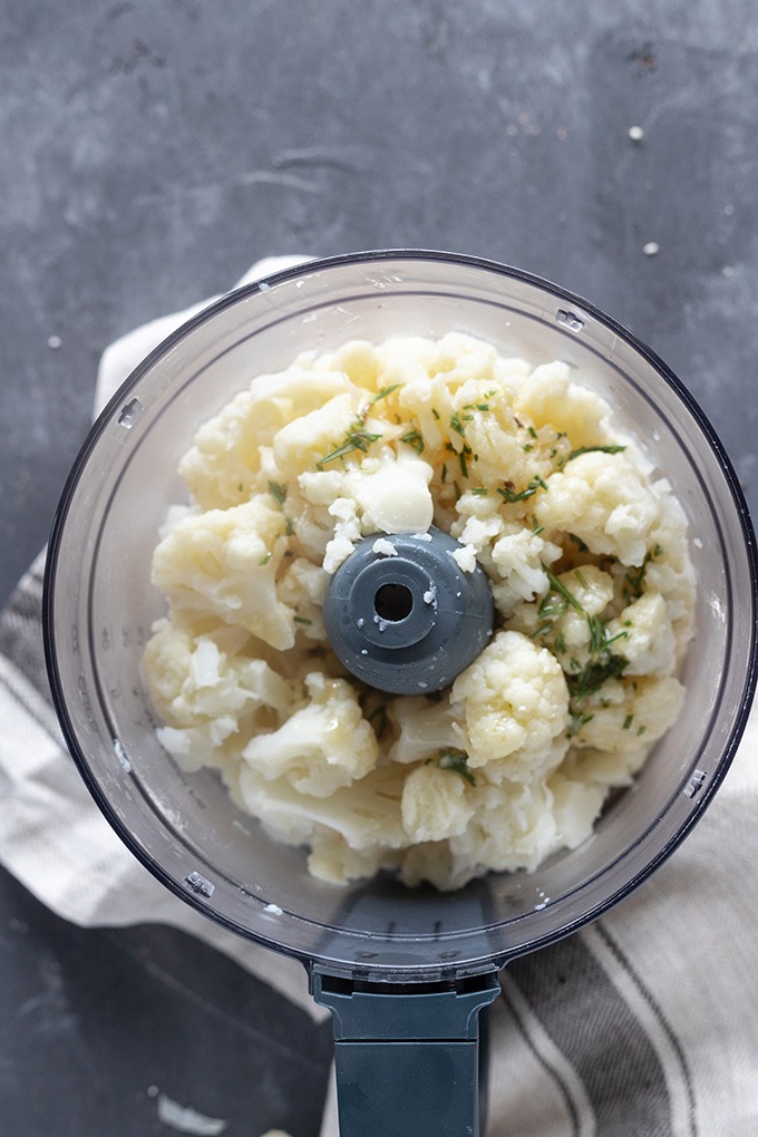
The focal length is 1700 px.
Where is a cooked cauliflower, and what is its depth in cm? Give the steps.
Pixel: (504, 523)
Opposite edges: (376, 346), (463, 883)
Span in pixels = sqrt((463 - 376)**2 + (883 - 346)**2) = 544 px
Physical span ~ 15.3 cm
Distance from the camera = focal length * physical span / span in pixels = 1700 * 15.3 / 544 = 47.8 cm
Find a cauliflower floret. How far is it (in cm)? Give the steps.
Pixel: (249, 431)
Opposite edges: (190, 491), (314, 370)
Span in pixels = sqrt((314 - 190)**2 + (491 - 370)**2) = 173 px
Physical span ~ 5.0 cm
Distance from the camera = focal length * physical span / span in pixels = 1700 * 5.0 / 173 = 49.1 cm
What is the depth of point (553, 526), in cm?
47.0
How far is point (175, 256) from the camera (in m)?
0.589
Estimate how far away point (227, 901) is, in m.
0.491
